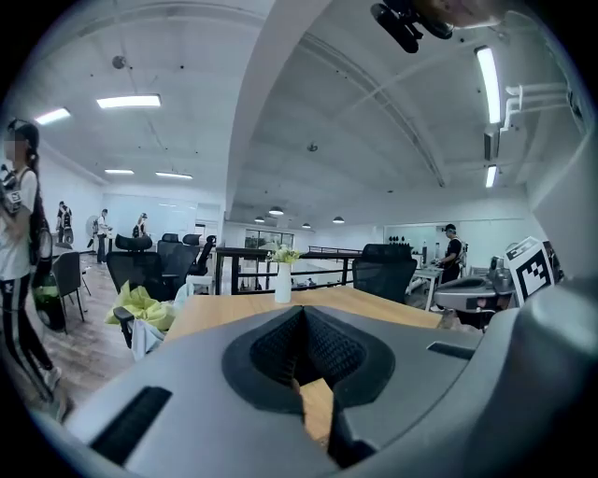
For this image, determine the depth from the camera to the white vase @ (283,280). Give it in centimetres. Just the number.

77.4

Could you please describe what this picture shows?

A wide fisheye view past a grey gripper shows a bright, white-walled office or workshop with a wooden table, dark chairs, ceiling lights and several people in the background.

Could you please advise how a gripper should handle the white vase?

Grasp it gently around its body and keep it upright so that it doesn't tip and the flowers stay in place.

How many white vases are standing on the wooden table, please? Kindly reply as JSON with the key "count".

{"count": 1}

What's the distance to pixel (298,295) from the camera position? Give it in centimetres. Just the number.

90.4

